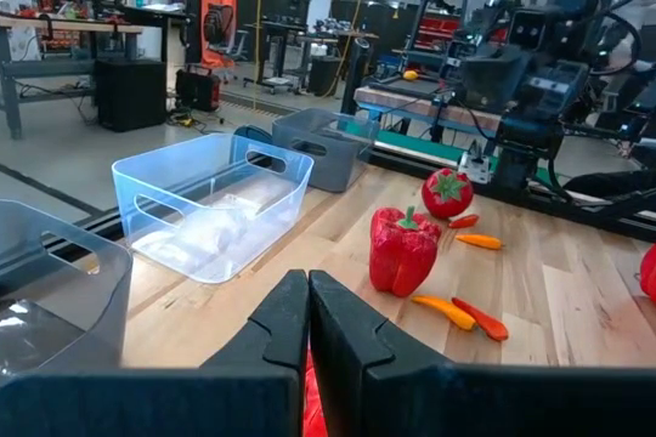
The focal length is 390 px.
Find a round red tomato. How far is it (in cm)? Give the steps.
Pixel: (446, 189)
Edge pixels: (426, 203), (469, 182)
Size in the image = √((469 - 426)² + (203 - 182)²) = 48 px
Real size ≈ 6.2 cm
Distance from the camera = focal length × real size / size in the image = 390 × 6.2 / 48 = 50.4 cm
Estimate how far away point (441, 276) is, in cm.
42.2
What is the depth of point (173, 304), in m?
0.325
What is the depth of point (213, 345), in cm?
29.1
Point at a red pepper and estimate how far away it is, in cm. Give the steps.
Pixel: (406, 236)
Edge pixels: (403, 296), (406, 216)
Size in the image = √((406 - 403)² + (296 - 216)²) = 80 px
Real size ≈ 7.5 cm
Distance from the camera = focal length × real size / size in the image = 390 × 7.5 / 80 = 36.6 cm
